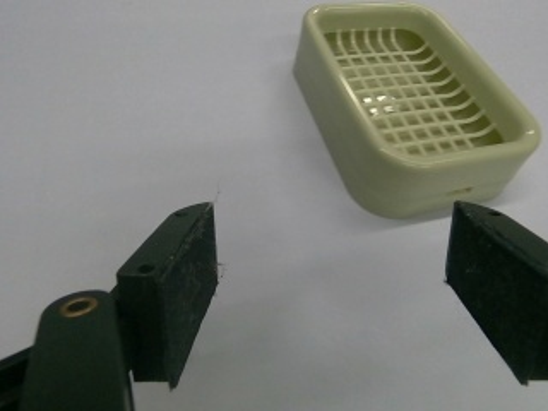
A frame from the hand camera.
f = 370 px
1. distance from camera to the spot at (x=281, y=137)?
It's 18.6 centimeters away.
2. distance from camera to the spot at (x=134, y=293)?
It's 6.8 centimeters away.
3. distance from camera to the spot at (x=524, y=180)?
It's 18.3 centimeters away.
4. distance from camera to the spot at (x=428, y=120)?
It's 18.0 centimeters away.
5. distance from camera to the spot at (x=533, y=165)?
It's 19.0 centimeters away.
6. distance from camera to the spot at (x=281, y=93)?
It's 20.5 centimeters away.
